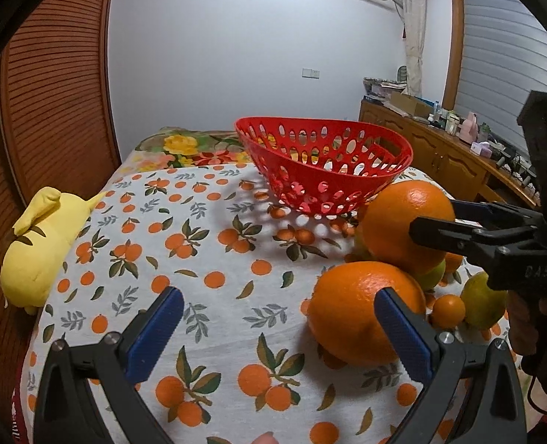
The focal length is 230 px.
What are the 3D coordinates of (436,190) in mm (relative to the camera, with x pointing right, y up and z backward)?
(131, 25, -147)

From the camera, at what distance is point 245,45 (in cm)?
154.3

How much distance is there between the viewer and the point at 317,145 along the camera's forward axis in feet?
1.27

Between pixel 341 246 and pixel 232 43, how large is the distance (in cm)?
207.0

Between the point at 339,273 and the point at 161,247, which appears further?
the point at 161,247

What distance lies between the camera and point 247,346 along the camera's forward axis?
0.16 metres

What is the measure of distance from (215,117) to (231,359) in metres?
2.17

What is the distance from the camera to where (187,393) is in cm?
12.2

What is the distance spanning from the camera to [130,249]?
23.1 cm

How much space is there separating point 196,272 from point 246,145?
0.14 meters

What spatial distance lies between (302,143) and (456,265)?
12.71 inches

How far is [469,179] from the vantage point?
97.0 cm

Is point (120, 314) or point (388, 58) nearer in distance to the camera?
point (120, 314)

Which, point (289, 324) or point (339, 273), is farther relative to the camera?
point (289, 324)

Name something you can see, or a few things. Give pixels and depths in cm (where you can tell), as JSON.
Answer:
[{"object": "cluttered wooden sideboard", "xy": [448, 151], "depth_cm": 109.7}, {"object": "tablecloth", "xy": [207, 291], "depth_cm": 19.9}, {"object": "red perforated basket", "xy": [322, 162]}, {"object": "yellow plush toy", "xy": [38, 251]}]

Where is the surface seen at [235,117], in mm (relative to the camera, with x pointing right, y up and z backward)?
(-368, 988, -1978)

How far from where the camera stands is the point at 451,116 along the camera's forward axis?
120.6cm

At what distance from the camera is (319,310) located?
0.14 metres
